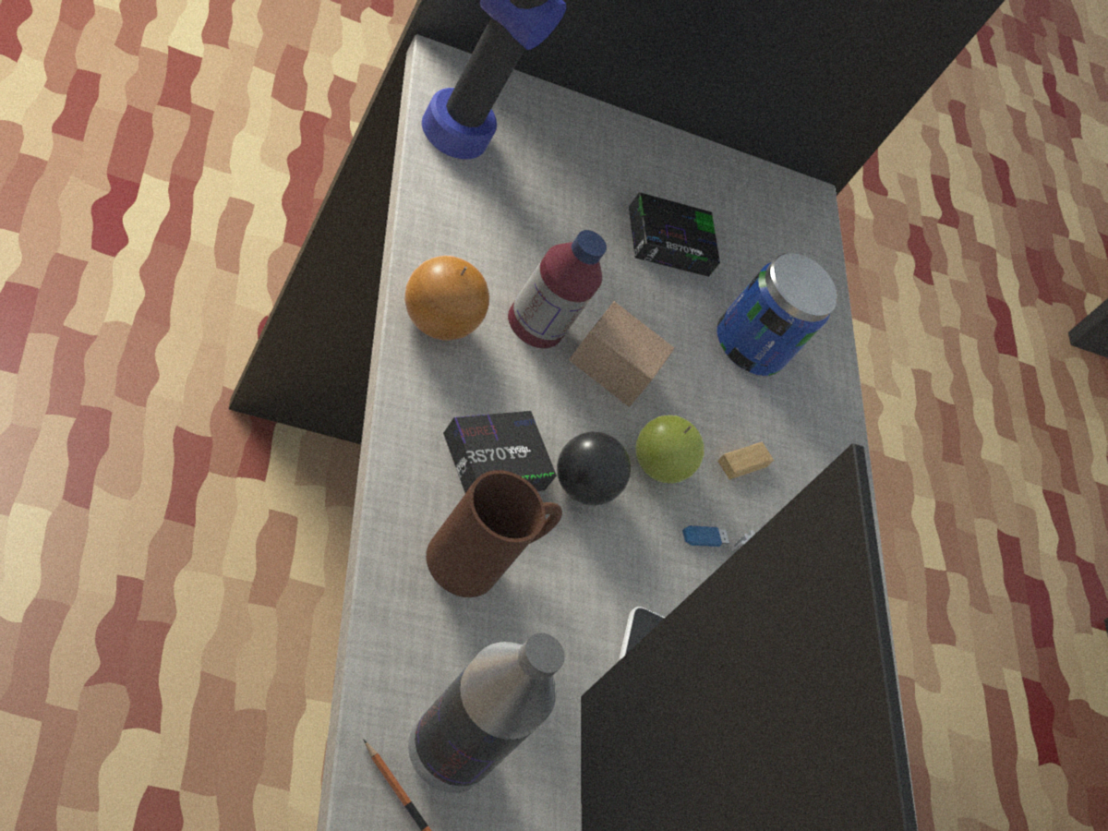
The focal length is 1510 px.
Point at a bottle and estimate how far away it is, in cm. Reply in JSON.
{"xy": [486, 713], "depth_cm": 106.3}
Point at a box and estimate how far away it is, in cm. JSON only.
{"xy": [499, 448], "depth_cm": 133.1}
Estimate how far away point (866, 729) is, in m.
0.79
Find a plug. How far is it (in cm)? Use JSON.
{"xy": [704, 535], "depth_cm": 140.4}
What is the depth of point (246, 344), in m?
2.27
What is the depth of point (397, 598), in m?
1.24
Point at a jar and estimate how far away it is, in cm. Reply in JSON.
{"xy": [776, 314], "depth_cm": 149.0}
